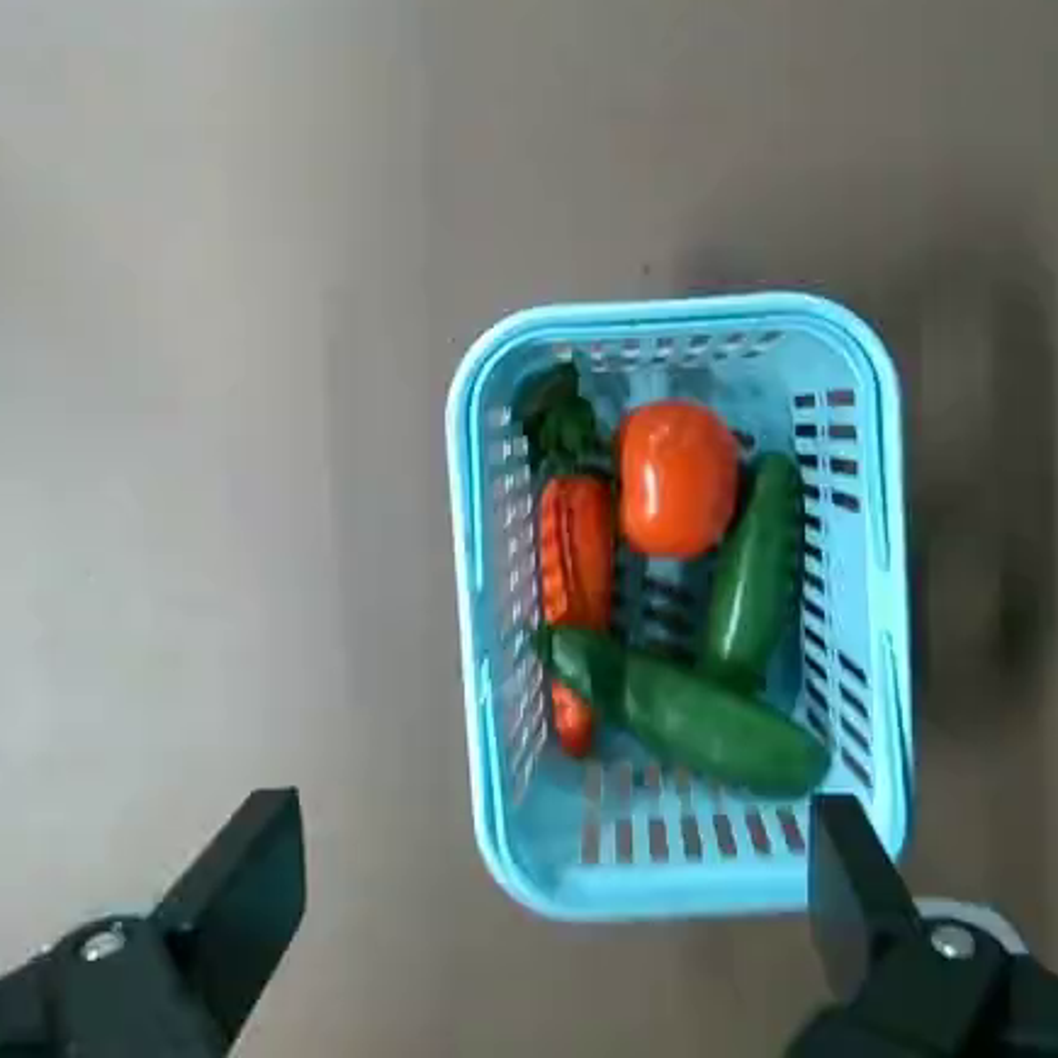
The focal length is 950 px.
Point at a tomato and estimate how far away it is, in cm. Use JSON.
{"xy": [672, 475], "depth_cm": 48.5}
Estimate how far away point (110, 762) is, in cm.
57.5
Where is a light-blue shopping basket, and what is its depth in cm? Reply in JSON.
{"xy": [864, 499], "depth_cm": 43.3}
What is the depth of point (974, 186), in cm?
55.2
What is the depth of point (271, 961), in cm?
12.7
